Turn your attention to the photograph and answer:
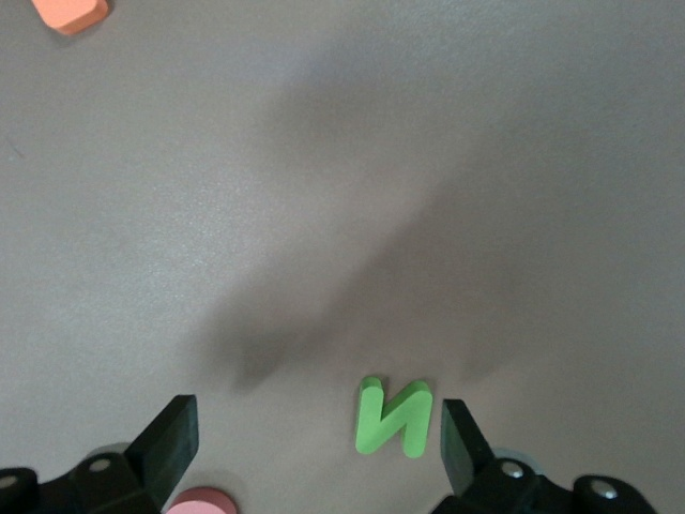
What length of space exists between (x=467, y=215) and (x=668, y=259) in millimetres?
87

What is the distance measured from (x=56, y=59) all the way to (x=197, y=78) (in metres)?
0.050

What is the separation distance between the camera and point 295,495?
186 millimetres

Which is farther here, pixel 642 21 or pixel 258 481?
pixel 258 481

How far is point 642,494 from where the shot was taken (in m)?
0.191

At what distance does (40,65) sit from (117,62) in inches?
1.08

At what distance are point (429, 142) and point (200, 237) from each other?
96 millimetres

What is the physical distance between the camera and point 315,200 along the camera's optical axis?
0.526 ft

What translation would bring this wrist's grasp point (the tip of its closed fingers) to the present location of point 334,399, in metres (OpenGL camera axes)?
(0.005, 0.003, -0.013)

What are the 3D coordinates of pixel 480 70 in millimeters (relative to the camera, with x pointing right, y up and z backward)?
(50, 71, -153)

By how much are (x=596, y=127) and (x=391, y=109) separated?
8.0 cm

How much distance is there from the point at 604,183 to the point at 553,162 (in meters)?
0.023

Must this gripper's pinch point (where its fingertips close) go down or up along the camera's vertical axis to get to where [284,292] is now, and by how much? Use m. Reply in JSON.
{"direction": "up", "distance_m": 0.050}

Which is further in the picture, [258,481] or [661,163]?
[258,481]

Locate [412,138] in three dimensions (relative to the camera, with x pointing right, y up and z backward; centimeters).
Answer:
(2.5, 4.7, -15.7)

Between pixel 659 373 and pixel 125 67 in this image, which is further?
pixel 659 373

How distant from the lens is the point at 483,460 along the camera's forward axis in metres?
0.114

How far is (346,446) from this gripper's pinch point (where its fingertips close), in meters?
0.028

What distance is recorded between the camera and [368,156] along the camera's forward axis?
158 mm

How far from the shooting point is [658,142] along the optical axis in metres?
0.160

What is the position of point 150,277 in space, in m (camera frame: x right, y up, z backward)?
(-0.078, -0.006, -0.165)

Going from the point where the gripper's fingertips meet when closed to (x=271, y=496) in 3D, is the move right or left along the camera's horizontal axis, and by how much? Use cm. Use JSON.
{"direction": "left", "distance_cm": 2.3}

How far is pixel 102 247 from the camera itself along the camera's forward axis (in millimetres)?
162

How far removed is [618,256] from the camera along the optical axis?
0.551ft

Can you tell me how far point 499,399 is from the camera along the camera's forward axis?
0.180m
